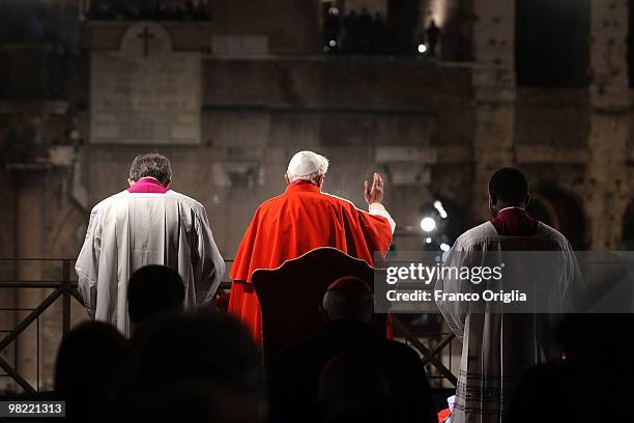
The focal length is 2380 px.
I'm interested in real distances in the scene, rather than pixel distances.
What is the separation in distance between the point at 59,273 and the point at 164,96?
116 inches

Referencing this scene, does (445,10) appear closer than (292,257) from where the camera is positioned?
No

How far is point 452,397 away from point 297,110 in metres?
21.6

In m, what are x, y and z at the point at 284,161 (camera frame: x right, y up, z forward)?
(-0.48, 0.74, 34.97)

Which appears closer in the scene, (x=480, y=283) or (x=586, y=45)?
(x=480, y=283)

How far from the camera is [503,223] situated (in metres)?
12.2

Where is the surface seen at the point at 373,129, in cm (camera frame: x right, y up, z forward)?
(83, 121, 3500)

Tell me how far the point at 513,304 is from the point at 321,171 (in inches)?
78.8

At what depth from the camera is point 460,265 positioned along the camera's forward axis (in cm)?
1227

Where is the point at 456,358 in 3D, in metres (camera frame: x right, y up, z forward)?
(1.91, -2.01, 32.72)

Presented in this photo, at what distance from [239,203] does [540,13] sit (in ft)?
18.6

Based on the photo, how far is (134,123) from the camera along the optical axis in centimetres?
3453

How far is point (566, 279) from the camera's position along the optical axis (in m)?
12.4

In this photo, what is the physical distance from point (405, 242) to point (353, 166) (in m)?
1.46

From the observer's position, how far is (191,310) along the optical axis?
4.65m

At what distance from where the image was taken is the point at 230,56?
34750 mm

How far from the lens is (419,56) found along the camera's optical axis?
34906mm

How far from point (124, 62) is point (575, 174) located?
23.0ft

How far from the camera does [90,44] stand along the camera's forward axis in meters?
34.7

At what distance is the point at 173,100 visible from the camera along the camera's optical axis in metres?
34.4
